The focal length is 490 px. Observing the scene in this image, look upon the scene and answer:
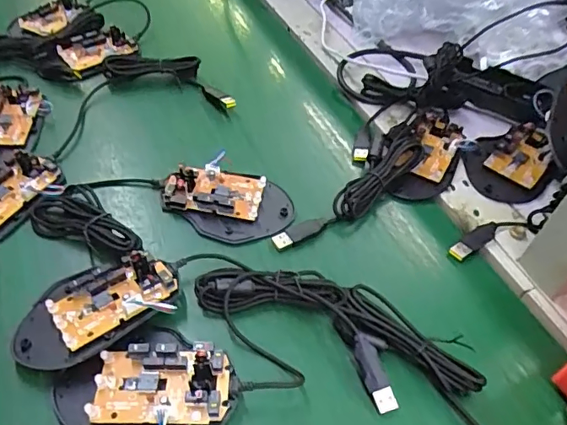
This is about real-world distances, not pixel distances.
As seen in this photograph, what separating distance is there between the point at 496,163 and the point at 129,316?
337 mm

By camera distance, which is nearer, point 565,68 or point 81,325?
point 81,325

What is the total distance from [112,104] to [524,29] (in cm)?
41.6

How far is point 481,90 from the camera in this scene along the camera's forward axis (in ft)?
1.624

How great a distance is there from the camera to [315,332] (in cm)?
33.6

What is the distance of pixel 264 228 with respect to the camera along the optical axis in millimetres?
393

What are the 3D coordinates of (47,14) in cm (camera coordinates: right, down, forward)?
(-29.3, -24.6, 58.8)

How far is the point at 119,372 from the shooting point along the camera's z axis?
29.5 cm

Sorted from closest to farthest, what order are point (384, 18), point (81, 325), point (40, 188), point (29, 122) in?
point (81, 325)
point (40, 188)
point (29, 122)
point (384, 18)

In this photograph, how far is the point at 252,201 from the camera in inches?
15.64

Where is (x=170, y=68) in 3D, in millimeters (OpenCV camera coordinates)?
(-121, -153, 512)

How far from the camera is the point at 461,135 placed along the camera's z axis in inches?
18.37

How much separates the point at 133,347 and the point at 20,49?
0.412m

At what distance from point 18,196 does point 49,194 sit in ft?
0.081

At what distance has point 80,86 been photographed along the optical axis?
52.0cm

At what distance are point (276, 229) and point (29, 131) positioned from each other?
264 mm

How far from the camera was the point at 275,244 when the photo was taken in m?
0.382

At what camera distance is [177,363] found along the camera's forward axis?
0.295 m

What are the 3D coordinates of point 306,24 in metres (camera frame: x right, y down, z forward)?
(0.030, -0.246, 0.643)

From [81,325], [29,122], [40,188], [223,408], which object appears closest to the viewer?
[223,408]

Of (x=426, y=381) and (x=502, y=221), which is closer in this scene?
(x=426, y=381)

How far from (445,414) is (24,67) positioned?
20.82 inches

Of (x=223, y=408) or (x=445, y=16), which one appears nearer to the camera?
(x=223, y=408)
